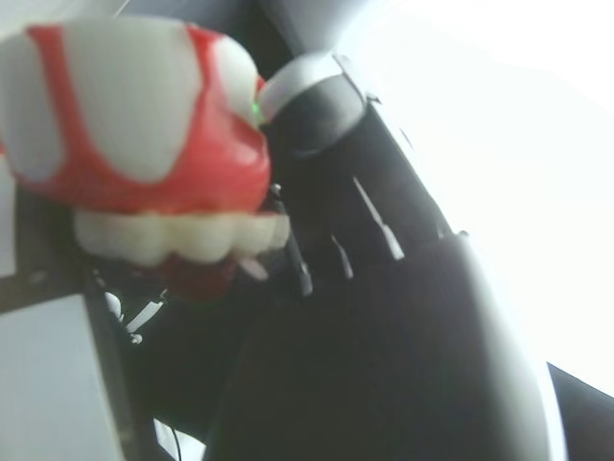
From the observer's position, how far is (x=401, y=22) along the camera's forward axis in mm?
316

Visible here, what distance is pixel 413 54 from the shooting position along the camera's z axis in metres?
0.330

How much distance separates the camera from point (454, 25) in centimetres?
28.3

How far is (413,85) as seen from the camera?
0.357m

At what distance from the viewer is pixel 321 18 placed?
15.17 inches
